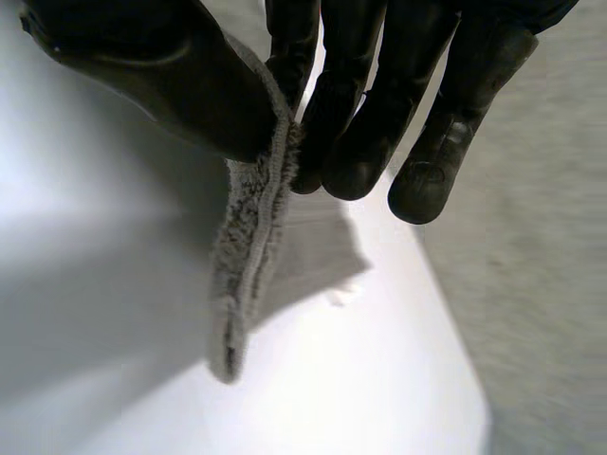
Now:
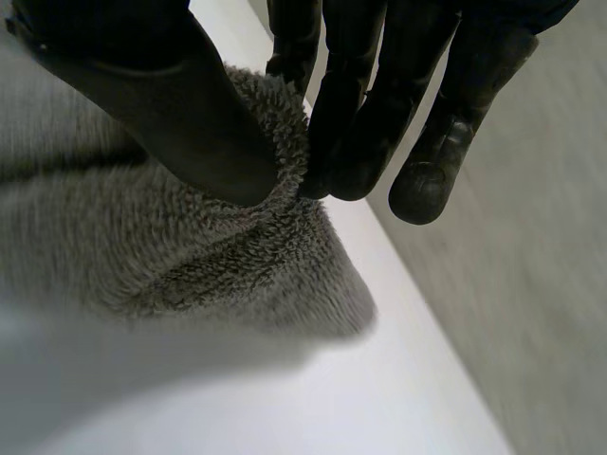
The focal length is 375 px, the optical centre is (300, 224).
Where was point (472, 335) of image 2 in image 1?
[447, 250]
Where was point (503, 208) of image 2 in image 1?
[492, 132]
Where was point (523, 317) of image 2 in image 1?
[494, 236]
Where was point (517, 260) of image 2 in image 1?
[497, 183]
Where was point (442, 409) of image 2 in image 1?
[405, 298]
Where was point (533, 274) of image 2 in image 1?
[510, 197]
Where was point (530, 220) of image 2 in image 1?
[515, 145]
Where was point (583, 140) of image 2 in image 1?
[578, 69]
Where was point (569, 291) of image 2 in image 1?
[539, 214]
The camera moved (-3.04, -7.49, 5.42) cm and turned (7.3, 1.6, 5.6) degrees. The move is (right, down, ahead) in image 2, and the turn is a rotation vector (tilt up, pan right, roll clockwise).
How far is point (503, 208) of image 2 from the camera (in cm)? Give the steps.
Match in image 1: (492, 132)
Lens distortion: small
Corrected for the turn = (492, 132) rotated by (-7.3, -1.6, -5.6) degrees = (467, 165)
Parallax in y = 165 - 208 = -43 px
Pixels from centre = 165 - 224 = -59 px
Depth = (focal length * move down - pixels from centre * move ahead) / parallax = (375 * (-7.49) - (-59) * 5.42) / (-43) = (-2808.75 - (-319.78)) / (-43) = -2488.97 / (-43) = 57.9 cm
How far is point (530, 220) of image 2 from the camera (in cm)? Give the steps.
Match in image 1: (515, 145)
Lens distortion: small
Corrected for the turn = (515, 145) rotated by (-7.3, -1.6, -5.6) degrees = (491, 175)
Parallax in y = 175 - 220 = -45 px
Pixels from centre = 175 - 224 = -49 px
Depth = (focal length * move down - pixels from centre * move ahead) / parallax = (375 * (-7.49) - (-49) * 5.42) / (-45) = (-2808.75 - (-265.58)) / (-45) = -2543.17 / (-45) = 56.5 cm
